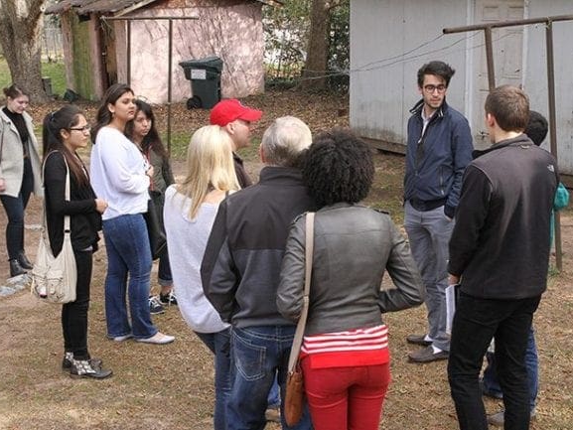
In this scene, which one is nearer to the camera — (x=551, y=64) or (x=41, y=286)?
(x=41, y=286)

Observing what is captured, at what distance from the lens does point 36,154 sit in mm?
7580

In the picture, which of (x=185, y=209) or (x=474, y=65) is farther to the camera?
(x=474, y=65)

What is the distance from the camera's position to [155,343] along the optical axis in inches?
233

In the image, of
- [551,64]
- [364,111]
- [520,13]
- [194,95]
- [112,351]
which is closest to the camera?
[112,351]

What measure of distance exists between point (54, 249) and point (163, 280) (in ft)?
5.89

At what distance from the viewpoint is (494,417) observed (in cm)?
461

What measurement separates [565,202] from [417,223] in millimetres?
858

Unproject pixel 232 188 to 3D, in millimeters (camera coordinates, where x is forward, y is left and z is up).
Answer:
(3667, 221, 111)

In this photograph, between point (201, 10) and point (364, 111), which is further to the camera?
point (201, 10)

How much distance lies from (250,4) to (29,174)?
14.3m

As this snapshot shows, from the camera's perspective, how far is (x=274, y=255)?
3.27 metres

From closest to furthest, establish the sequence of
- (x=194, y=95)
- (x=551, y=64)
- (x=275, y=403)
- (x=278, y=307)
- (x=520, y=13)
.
(x=278, y=307)
(x=275, y=403)
(x=551, y=64)
(x=520, y=13)
(x=194, y=95)

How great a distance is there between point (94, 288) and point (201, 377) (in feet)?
7.24

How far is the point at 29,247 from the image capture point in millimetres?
8735

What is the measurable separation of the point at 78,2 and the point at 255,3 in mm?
4303

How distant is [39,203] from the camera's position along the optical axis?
1101 cm

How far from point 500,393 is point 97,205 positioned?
2.46 metres

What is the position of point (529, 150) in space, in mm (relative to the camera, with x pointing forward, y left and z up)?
(3815, -1051, 279)

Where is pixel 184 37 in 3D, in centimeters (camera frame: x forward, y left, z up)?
(2041, 234, 408)

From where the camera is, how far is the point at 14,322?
6.48 metres

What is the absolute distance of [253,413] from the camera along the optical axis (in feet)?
11.3

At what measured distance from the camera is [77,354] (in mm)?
5336
